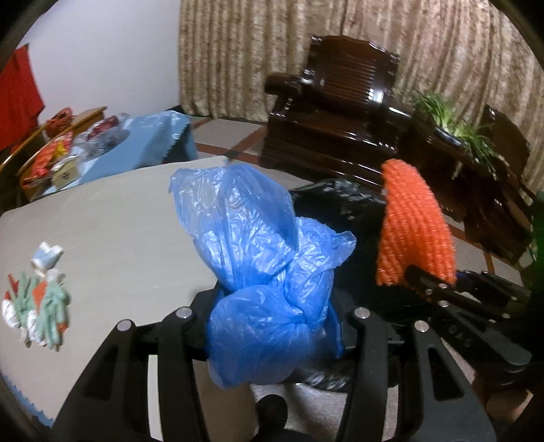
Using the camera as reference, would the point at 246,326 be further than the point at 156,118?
No

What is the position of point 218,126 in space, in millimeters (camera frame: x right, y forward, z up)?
(-566, 1908, 979)

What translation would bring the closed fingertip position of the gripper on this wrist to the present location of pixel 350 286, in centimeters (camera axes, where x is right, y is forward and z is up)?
(15.1, 24.9, -9.0)

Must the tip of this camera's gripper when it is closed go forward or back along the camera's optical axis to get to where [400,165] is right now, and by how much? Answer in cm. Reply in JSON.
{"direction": "forward", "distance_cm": 5.0}

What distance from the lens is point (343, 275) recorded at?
1.286 feet

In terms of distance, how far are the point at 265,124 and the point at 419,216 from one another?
2.086 m

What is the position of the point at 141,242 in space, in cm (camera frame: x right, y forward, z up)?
(-22.5, 30.3, -3.3)

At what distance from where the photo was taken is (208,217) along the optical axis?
0.099 metres

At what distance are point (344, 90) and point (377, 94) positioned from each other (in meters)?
0.258

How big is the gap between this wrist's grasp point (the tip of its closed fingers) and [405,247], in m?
0.115

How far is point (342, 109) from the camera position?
1.367 m

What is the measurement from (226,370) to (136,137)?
838 millimetres

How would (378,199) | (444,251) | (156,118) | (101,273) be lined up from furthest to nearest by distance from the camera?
(156,118) → (378,199) → (101,273) → (444,251)

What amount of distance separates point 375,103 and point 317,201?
1397 mm

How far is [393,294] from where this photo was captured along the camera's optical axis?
320 millimetres

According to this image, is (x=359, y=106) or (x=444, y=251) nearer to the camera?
(x=444, y=251)

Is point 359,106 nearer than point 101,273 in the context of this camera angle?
No

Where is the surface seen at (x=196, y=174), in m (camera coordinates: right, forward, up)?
(-0.042, 0.106, 0.026)

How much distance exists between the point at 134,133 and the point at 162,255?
67.1cm

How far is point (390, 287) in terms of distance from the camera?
1.084 ft

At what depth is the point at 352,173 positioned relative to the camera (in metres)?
1.116

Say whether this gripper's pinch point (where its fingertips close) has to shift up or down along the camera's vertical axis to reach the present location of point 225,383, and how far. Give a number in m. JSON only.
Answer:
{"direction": "down", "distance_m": 0.037}

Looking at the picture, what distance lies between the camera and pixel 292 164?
4.232ft

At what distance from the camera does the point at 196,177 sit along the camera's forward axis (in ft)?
0.344

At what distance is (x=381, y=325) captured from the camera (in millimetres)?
66

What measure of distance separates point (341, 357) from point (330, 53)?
1.798 m

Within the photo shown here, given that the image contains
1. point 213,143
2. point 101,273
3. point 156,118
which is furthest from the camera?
point 213,143
